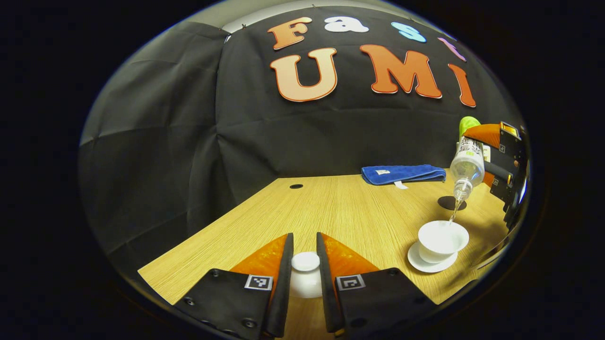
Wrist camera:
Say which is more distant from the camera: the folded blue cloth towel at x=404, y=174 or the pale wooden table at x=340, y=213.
folded blue cloth towel
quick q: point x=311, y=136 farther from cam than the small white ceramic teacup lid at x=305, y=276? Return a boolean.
True
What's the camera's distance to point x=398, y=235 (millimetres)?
220
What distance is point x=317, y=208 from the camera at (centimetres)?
40.2
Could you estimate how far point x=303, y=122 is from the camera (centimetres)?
61.0
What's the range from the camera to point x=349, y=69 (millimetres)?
479
